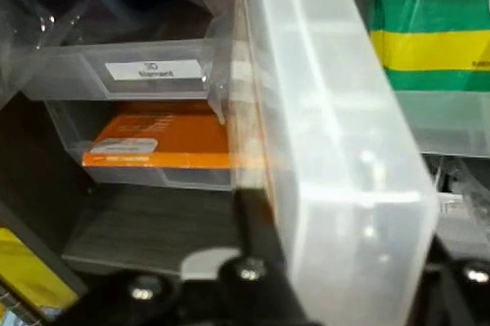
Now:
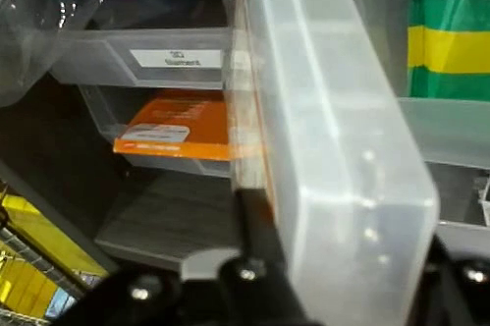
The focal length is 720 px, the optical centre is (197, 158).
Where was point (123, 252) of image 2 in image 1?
[92, 266]
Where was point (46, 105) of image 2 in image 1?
[15, 121]
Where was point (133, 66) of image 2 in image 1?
[106, 79]
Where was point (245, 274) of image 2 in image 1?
on the gripper
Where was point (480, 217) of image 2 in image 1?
hidden
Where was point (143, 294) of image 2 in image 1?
on the gripper
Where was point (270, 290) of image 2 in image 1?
on the gripper
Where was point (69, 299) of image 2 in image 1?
out of view
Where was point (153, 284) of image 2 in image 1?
on the gripper
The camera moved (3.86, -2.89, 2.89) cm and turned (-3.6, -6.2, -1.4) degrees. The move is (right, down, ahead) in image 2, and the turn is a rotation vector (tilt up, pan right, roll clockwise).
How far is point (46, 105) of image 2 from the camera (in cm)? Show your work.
Same point in image 1: (15, 121)
Lens distortion: small
With the camera's turn undone = (15, 121) rotated by (3.6, 6.2, 1.4) degrees = (97, 73)
Shift in x = 97 − 46 = 51 px
Pixels from centre = 97 − 197 = -100 px
Depth = (focal length × move right − pixels from centre × move ahead) ÷ shift = (720 × 3.86 − (-100) × 2.89) ÷ 51 = (2779.2 − (-289)) ÷ 51 = 3068.2 ÷ 51 = 60.2 cm
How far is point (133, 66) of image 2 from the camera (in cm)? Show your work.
Same point in image 1: (106, 79)
Lens distortion: small
With the camera's turn undone = (106, 79) rotated by (3.6, 6.2, 1.4) degrees = (186, 32)
Shift in x = 186 − 133 = 53 px
Pixels from centre = 186 − 197 = -11 px
Depth = (focal length × move right − pixels from centre × move ahead) ÷ shift = (720 × 3.86 − (-11) × 2.89) ÷ 53 = (2779.2 − (-31.79)) ÷ 53 = 2810.99 ÷ 53 = 53.0 cm
